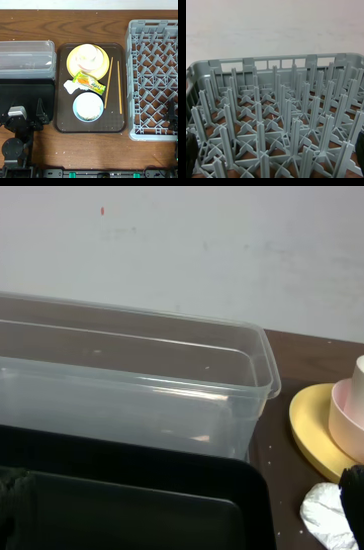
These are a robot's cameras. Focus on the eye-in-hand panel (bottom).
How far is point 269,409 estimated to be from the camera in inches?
15.59

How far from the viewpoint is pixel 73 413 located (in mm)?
276

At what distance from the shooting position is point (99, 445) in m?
0.270

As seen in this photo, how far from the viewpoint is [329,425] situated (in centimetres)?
35.7

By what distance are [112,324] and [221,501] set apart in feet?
0.708

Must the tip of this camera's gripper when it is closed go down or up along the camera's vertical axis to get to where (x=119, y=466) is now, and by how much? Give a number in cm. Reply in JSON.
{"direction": "down", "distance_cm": 4.9}

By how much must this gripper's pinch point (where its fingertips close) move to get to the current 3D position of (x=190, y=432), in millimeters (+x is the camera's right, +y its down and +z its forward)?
(7, 20, 182)

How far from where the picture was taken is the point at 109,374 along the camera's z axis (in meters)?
0.251

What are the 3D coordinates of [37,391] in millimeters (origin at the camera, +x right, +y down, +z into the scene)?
(-116, 19, 266)

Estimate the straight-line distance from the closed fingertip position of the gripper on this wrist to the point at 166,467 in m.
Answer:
0.186

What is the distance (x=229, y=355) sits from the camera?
37.0 cm

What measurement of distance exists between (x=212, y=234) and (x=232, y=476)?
0.409 meters

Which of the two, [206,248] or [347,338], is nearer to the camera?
[206,248]

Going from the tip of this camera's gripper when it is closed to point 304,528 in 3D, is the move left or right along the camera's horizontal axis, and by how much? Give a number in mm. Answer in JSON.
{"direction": "right", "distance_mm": 99}

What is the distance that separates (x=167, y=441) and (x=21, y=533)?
0.201 meters

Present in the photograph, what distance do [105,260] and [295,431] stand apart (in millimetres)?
435

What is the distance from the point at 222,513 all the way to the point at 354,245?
47.2 cm

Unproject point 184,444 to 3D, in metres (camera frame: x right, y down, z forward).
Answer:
(0.002, 0.067, 0.287)

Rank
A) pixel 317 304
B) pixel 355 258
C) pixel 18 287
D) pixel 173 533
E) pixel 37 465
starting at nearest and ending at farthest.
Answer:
pixel 173 533, pixel 37 465, pixel 355 258, pixel 317 304, pixel 18 287

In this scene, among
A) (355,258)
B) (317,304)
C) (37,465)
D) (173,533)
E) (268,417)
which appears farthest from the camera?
(317,304)

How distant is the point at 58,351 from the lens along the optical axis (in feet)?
1.285

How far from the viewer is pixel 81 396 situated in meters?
0.261

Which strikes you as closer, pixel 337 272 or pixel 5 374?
pixel 5 374

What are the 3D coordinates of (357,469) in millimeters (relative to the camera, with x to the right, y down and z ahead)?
(49, 28, 90)

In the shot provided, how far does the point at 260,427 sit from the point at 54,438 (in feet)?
0.702

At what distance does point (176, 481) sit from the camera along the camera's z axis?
27.9cm
